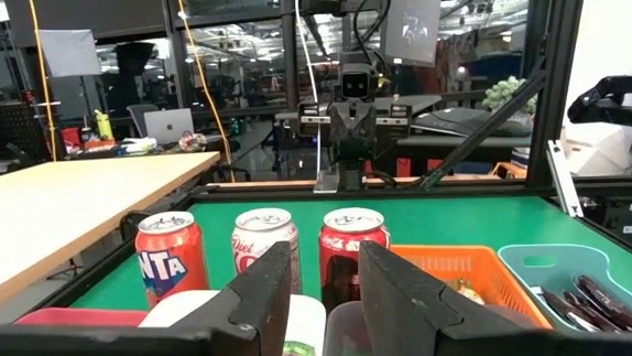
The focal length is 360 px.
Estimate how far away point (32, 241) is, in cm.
60.6
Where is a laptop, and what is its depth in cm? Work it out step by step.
Position in the image: (169, 122)
Edges: (147, 130), (191, 121)
Size in pixels = √((191 − 147)² + (130 − 121)²) = 45 px
Real size ≈ 29.7 cm
Distance = focal length × real size / size in pixels = 360 × 29.7 / 45 = 237.6 cm
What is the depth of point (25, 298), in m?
0.514
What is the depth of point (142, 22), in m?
3.257
